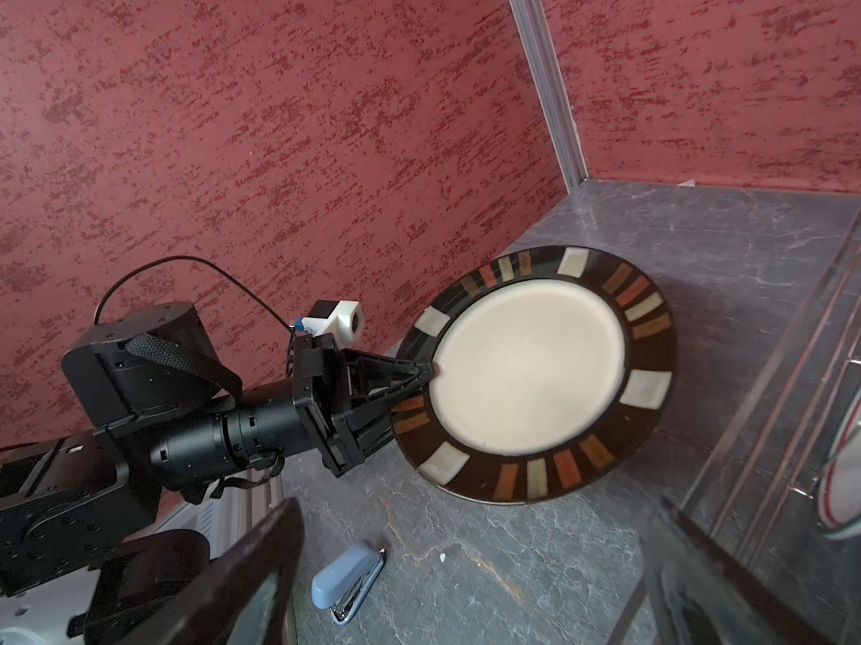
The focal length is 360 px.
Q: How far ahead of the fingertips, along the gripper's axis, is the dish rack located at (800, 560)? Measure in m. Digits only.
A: 0.072
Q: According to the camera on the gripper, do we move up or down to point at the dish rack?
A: down
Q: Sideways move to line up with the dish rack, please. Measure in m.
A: right 0.210
